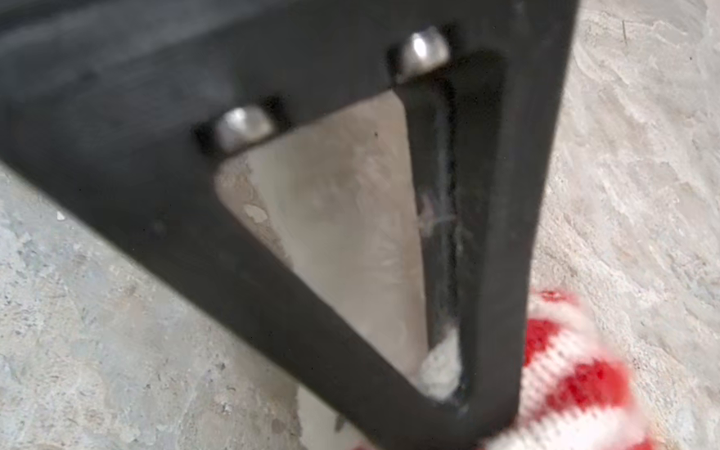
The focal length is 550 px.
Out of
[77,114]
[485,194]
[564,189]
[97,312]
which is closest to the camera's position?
[77,114]

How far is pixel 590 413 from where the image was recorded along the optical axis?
0.091 meters

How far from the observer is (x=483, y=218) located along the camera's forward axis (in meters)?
0.077

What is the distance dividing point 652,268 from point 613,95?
145mm

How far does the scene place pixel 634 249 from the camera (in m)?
0.335

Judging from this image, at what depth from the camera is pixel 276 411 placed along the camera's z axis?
7.91 inches

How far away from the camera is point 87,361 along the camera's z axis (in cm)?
18.7

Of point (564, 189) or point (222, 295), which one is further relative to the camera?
point (564, 189)

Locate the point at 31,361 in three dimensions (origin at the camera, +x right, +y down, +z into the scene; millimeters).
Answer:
(-98, 40, 182)

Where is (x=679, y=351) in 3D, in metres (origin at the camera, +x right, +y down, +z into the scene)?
(0.196, 0.073, 0.307)

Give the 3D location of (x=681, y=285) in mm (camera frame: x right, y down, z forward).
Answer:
(215, 39, 339)

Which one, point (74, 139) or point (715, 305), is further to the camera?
point (715, 305)

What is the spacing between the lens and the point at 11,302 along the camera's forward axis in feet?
0.616

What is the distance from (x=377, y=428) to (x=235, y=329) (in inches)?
1.07

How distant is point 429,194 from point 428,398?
3.1 cm

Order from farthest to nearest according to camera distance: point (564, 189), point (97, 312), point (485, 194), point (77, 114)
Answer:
point (564, 189)
point (97, 312)
point (485, 194)
point (77, 114)

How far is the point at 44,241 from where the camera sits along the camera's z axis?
0.658 feet

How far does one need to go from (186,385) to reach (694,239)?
1.149ft

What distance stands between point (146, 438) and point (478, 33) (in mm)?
165

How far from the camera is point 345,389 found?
77mm

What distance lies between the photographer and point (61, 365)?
0.184m

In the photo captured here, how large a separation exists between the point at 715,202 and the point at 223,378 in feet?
1.312
